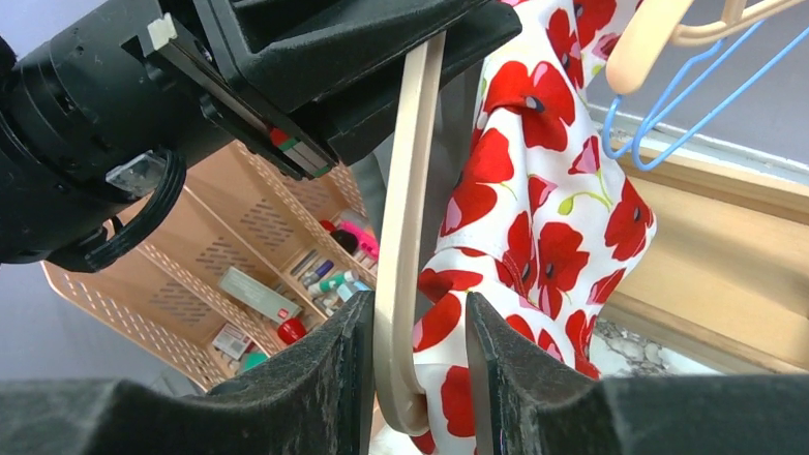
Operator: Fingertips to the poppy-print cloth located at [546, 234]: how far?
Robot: roughly 118 mm
